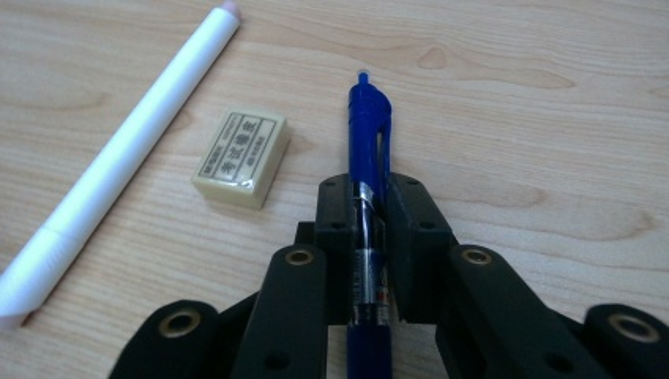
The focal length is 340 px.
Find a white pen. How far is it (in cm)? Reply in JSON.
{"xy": [125, 149], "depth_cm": 11.9}
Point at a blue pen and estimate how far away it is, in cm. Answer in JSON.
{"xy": [368, 135], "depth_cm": 10.5}
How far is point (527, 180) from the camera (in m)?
0.120
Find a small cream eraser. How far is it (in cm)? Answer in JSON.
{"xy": [242, 157], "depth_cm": 11.3}
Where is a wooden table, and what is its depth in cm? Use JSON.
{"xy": [553, 119], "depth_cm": 13.2}
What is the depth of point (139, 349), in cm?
5.2
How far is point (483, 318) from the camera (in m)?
0.054
